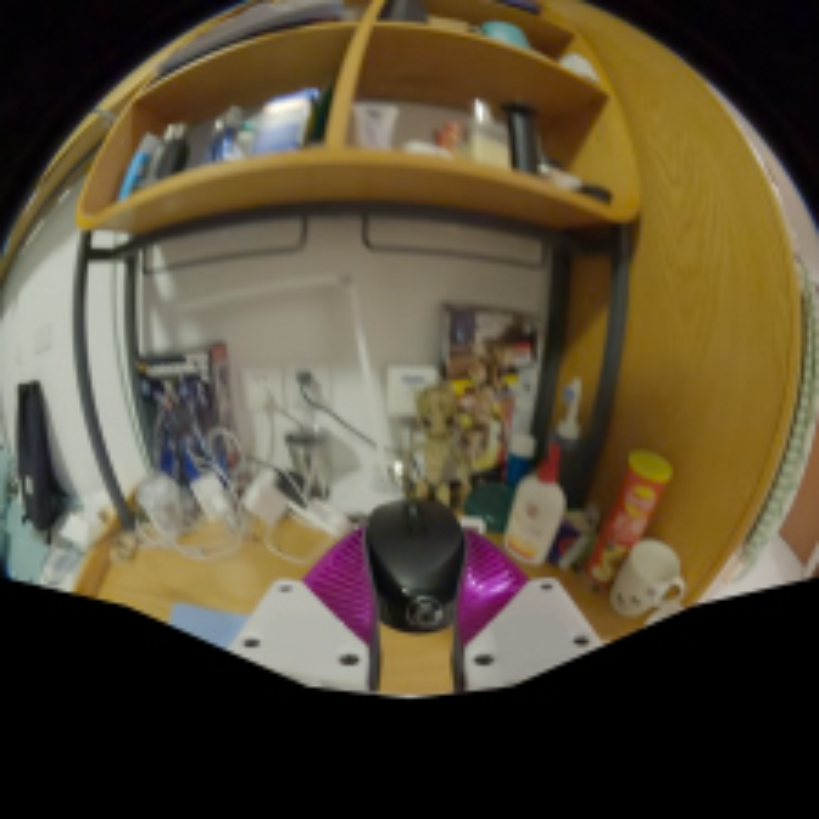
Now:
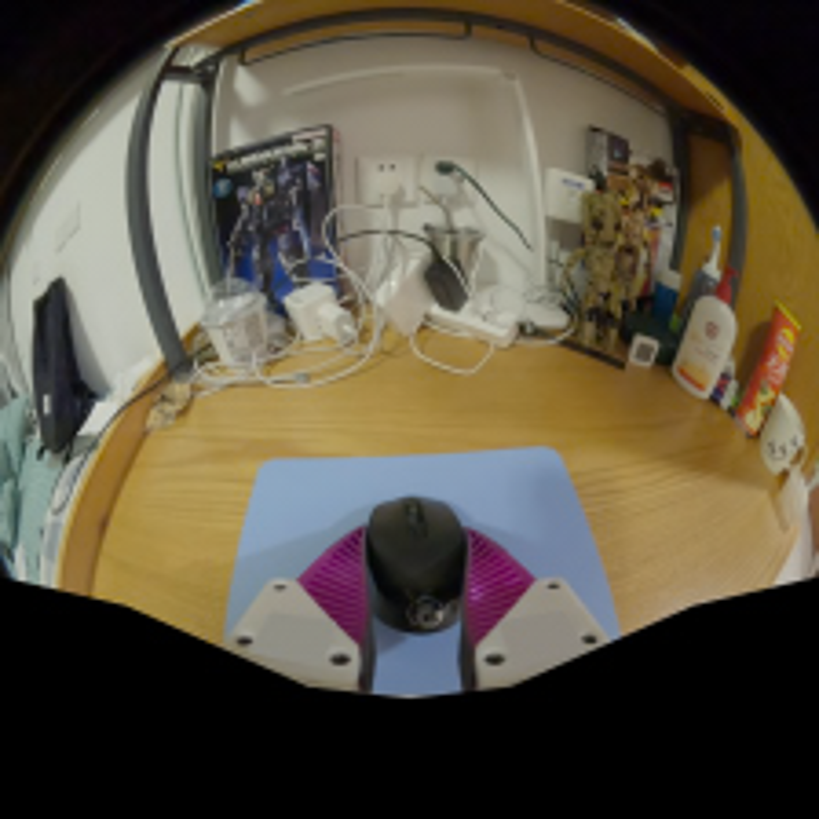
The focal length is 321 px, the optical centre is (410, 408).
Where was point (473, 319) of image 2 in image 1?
[315, 517]
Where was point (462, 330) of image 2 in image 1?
[310, 522]
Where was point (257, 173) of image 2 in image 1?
[166, 383]
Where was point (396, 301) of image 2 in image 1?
[258, 504]
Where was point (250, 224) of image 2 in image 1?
[165, 423]
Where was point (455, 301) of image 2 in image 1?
[301, 503]
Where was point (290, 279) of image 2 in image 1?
[196, 469]
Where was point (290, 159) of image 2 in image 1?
[186, 376]
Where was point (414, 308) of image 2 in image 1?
[273, 508]
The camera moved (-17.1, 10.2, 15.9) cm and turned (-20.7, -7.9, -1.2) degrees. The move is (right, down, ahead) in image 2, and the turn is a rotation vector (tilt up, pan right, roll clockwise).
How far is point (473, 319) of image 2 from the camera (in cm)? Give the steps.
Same point in image 1: (315, 517)
Lens distortion: too large to triangulate
Depth by eye ≈ 39.5 cm
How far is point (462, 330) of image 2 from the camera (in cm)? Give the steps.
Same point in image 1: (310, 522)
Lens distortion: too large to triangulate
Depth by eye ≈ 41.6 cm
